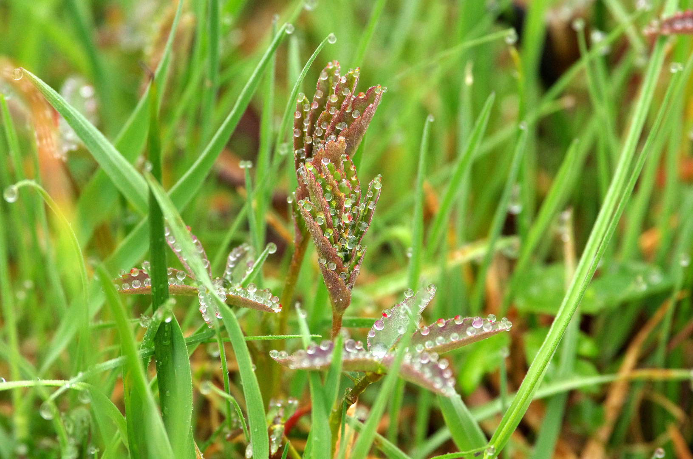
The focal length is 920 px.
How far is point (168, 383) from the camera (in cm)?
12.4
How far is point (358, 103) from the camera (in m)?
0.123
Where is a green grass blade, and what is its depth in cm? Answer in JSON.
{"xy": [497, 222], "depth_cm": 17.4}
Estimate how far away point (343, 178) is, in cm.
11.8
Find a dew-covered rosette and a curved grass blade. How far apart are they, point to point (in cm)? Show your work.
Dew-covered rosette: pixel (334, 177), depth ~ 11.8 cm
Curved grass blade: pixel (589, 250), depth ~ 13.7 cm
Gap in the image plane ~ 3.9 cm
Depth gap = 13.7 - 11.8 = 1.9 cm
Total distance = sqrt(gap in the image plane**2 + depth gap**2) = sqrt(3.9**2 + 1.9**2) = 4.3 cm
